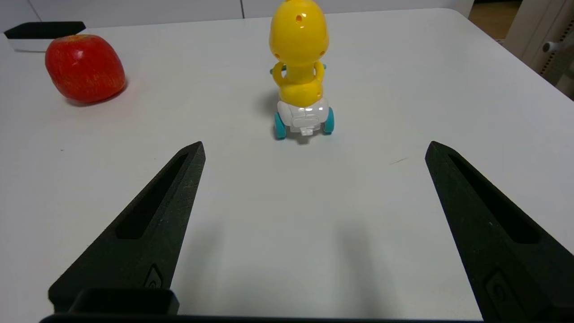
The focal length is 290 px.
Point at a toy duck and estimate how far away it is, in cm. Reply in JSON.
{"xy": [300, 72], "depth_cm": 25.3}
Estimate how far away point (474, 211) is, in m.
0.084
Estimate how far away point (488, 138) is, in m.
0.273
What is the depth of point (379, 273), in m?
0.187
